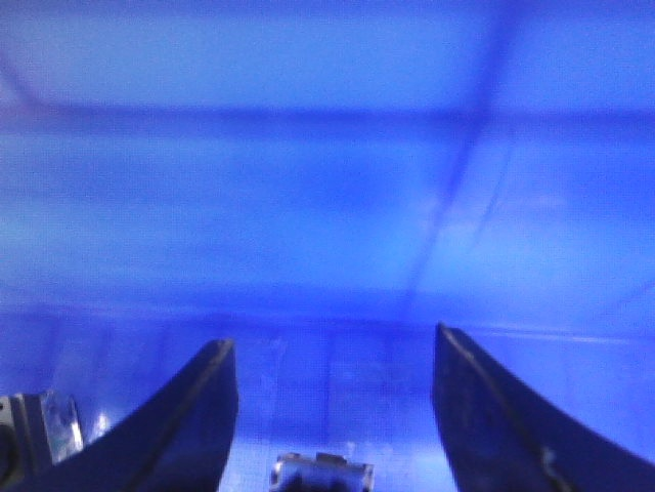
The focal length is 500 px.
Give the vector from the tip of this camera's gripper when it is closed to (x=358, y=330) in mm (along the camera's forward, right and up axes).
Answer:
(81, 11, -6)

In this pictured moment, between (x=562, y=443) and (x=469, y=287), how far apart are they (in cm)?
9.0

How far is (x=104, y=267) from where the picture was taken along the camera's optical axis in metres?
0.157

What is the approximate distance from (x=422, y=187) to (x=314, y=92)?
0.036 metres

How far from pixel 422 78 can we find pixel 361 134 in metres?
0.017

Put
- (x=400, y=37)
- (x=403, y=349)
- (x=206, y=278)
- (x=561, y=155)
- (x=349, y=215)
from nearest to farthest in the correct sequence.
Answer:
(x=400, y=37)
(x=561, y=155)
(x=349, y=215)
(x=206, y=278)
(x=403, y=349)

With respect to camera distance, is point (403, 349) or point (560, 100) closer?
point (560, 100)

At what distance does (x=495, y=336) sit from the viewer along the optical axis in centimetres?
19.5

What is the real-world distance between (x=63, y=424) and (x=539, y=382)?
16.9 centimetres

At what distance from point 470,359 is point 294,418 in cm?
10.7

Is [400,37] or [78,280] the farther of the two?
[78,280]

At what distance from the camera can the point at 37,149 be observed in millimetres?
100

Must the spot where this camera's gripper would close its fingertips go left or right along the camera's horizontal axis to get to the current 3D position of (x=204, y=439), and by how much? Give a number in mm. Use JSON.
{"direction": "left", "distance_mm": 24}

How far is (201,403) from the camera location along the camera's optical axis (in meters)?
0.089

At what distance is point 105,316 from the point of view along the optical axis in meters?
0.199

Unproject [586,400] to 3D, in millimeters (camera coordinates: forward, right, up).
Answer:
(185, 96, -60)

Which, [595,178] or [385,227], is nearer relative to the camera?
[595,178]

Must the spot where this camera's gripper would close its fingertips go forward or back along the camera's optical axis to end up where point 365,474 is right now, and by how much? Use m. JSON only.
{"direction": "forward", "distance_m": 0.038}

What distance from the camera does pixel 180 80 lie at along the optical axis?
8.1 centimetres

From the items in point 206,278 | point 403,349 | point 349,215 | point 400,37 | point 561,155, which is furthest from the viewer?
point 403,349

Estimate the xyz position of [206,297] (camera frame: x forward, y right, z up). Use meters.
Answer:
(0.178, -0.042, -0.022)

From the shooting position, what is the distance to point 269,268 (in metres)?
0.152

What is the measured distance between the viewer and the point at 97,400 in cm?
19.0

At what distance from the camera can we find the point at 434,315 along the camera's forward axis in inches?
7.27

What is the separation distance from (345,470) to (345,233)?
0.073 metres

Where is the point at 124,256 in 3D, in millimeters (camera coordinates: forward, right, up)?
(148, -58, -7)

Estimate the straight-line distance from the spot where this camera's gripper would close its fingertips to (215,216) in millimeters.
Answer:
47
